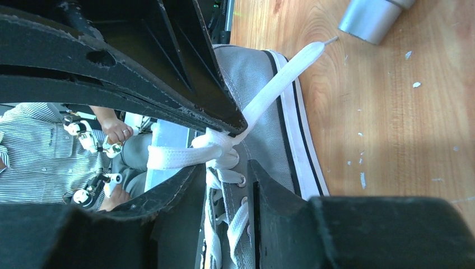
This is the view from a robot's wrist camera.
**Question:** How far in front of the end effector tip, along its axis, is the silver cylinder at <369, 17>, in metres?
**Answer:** 0.045 metres

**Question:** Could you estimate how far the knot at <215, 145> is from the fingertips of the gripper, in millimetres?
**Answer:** 20 millimetres

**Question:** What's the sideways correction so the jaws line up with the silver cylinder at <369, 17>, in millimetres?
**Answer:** right: 76 millimetres

